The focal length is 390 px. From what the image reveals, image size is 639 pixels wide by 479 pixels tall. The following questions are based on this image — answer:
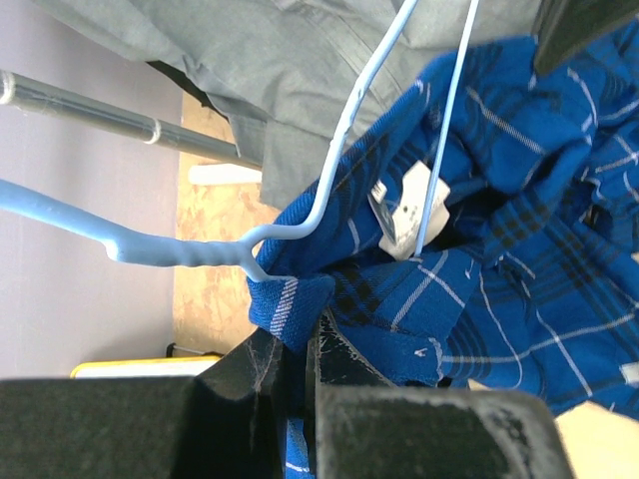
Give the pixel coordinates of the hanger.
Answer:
(339, 150)

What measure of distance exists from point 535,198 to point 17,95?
1.133ft

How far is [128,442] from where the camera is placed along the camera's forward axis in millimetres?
30

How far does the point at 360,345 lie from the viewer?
14.1 cm

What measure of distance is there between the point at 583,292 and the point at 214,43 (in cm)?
47.0

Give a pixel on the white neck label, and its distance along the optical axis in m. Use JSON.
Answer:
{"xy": [409, 210], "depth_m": 0.197}

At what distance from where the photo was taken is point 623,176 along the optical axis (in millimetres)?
372

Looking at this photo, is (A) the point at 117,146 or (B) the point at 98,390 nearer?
(B) the point at 98,390

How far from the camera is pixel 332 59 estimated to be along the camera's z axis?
458mm

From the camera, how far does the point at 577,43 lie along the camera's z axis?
230mm

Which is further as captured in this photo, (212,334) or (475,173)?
(212,334)

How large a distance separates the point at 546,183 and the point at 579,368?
7.62 inches

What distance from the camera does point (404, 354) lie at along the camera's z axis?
0.147m

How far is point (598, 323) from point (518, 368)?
0.443ft

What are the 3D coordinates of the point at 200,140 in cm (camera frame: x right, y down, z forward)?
(-12.9, -10.6, 40.1)

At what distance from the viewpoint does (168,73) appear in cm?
47.1

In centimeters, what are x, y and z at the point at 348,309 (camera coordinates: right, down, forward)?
(1.0, 2.6, 15.4)

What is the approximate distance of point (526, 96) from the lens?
247mm
